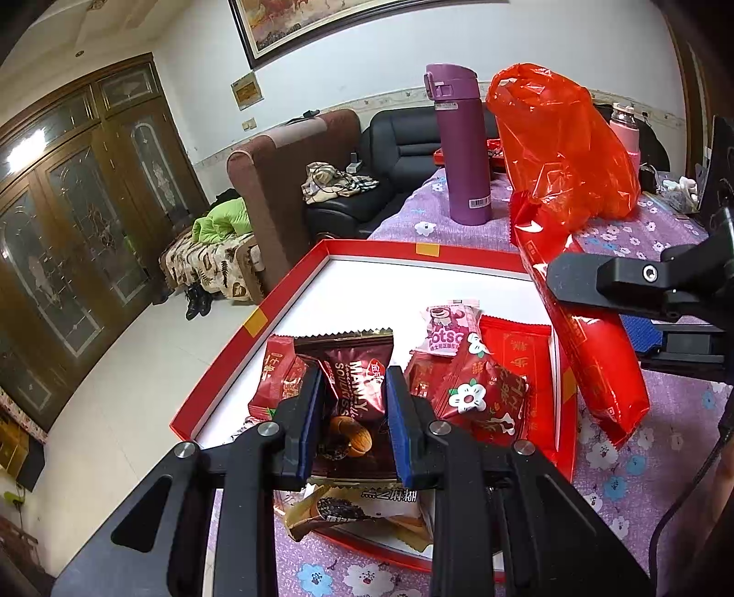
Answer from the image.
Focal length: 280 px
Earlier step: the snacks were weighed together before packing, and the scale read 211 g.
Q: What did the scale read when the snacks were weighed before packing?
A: The scale read 211 g.
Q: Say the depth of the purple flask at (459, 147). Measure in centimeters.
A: Maybe 29.6 cm.
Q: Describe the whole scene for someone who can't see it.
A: A black gripper is in front of a red-rimmed box with a white interior, holding wrapped snacks, on a table with a purple floral cloth. A purple flask and a red plastic bag stand behind the box, and another black gripper on the right holds a red packet. Beyond the table are a black sofa, a pale tiled floor and dark wooden doors with glass panels.
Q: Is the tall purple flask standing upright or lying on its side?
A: Standing upright
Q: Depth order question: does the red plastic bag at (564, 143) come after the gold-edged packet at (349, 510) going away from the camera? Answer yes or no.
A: yes
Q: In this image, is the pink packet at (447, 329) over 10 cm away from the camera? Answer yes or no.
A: yes
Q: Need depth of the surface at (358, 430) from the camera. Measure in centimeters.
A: 10.0 cm.
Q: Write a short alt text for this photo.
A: Two black grippers work around a red-rimmed box of wrapped snacks on a floral tablecloth in a living room.
